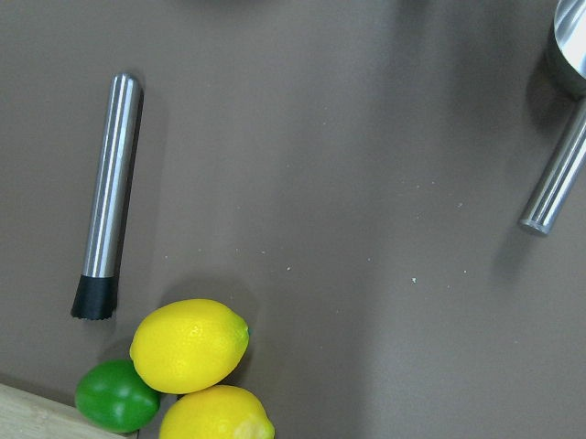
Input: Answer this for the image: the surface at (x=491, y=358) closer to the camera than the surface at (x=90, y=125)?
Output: Yes.
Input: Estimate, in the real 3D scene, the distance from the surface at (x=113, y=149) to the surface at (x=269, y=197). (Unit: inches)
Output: 5.4 in.
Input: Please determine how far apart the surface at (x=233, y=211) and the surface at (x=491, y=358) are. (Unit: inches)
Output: 8.9 in.
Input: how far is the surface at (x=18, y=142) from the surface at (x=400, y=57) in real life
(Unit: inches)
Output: 13.7 in.
